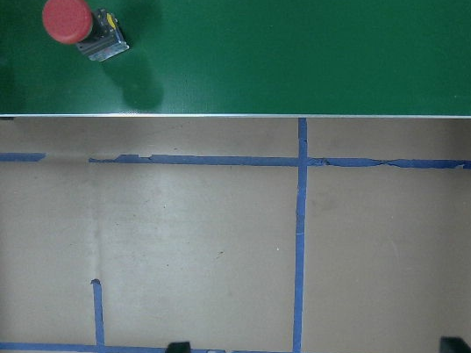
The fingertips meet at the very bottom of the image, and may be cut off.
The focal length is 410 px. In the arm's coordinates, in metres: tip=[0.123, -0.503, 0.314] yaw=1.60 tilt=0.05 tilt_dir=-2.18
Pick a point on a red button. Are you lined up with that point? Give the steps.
Red button: pixel (67, 14)
Spot straight below the gripper: (303, 227)
Error right in the image: about -0.188 m
Error up in the image: about 0.198 m
Image right, in the arm's axes = (cos(yaw), sin(yaw)) = (cos(1.60), sin(1.60)) = (-0.029, 1.000)
Image up, in the arm's axes = (-sin(yaw), cos(yaw)) = (-1.000, -0.029)
Move = error right * image right + error up * image up = -0.188 * (-0.029, 1.000) + 0.198 * (-1.000, -0.029) = (-0.193, -0.194) m
New position = tip + move = (0.123, -0.503) + (-0.193, -0.194) = (-0.070, -0.697) m
Length of the move = sqrt((-0.193)^2 + (-0.194)^2) = 0.274 m
Lined up (within 0.02 m)? 0.274 >= 0.02, so no
